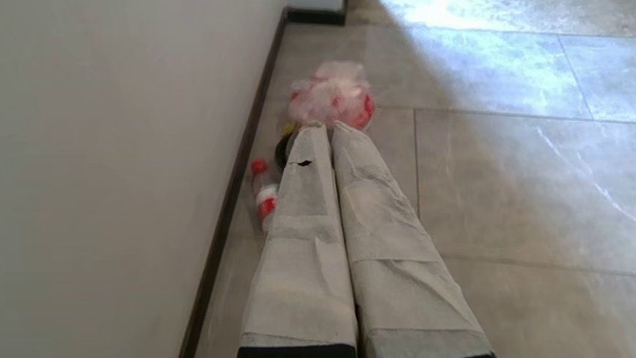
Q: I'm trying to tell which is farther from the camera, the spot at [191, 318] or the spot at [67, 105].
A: The spot at [191, 318]
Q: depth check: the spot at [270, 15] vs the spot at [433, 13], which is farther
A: The spot at [433, 13]
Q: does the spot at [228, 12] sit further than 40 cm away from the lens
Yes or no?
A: Yes
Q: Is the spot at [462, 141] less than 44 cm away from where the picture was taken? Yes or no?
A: No
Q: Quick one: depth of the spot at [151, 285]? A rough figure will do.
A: 59 cm
